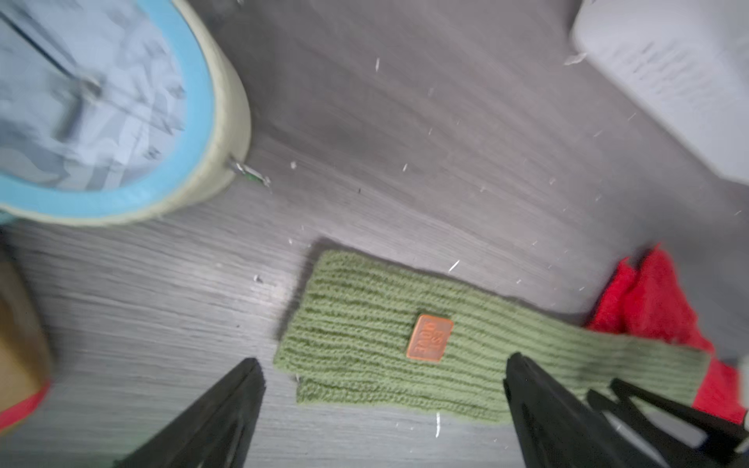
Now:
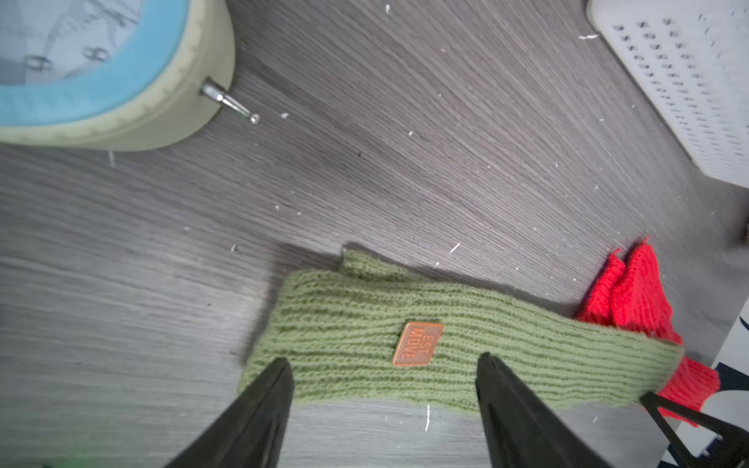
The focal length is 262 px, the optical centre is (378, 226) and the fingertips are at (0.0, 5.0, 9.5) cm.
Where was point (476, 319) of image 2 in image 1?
[483, 322]
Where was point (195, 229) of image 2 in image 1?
[225, 265]
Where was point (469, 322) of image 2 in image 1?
[476, 324]
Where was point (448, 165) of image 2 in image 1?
[442, 193]
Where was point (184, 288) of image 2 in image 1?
[217, 313]
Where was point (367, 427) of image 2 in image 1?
[379, 432]
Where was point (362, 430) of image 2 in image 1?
[376, 435]
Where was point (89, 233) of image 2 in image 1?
[144, 272]
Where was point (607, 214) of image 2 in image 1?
[612, 223]
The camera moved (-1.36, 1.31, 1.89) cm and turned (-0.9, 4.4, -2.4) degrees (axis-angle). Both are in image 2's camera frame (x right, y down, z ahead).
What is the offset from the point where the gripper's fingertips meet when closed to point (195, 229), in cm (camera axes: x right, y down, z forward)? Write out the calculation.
Match in image 1: (225, 265)
Lens distortion: small, but non-square pixels can throw off triangulation
Depth by eye ≈ 12.1 cm
Right of the camera = (x − centre x) × depth ÷ focal length = (195 − 378) × 12.1 ÷ 262 = -8.5 cm
Down from the camera = (y − centre y) × depth ÷ focal length = (229 − 226) × 12.1 ÷ 262 = 0.1 cm
Offset = (right, down, depth) − fingertips = (-8.5, 0.1, 12.1) − (0.0, 5.0, 9.5) = (-8.5, -4.9, 2.6) cm
Would closing now pinch that exact spot? no
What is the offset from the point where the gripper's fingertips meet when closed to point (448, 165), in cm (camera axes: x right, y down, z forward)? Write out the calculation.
Match in image 1: (442, 193)
Lens distortion: small, but non-square pixels can throw off triangulation
Depth by eye ≈ 16.6 cm
Right of the camera ≈ 4.4 cm
Down from the camera ≈ -3.6 cm
Offset = (right, down, depth) − fingertips = (4.4, -3.6, 16.6) − (0.0, 5.0, 9.5) = (4.4, -8.6, 7.1) cm
Would closing now pinch that exact spot? no
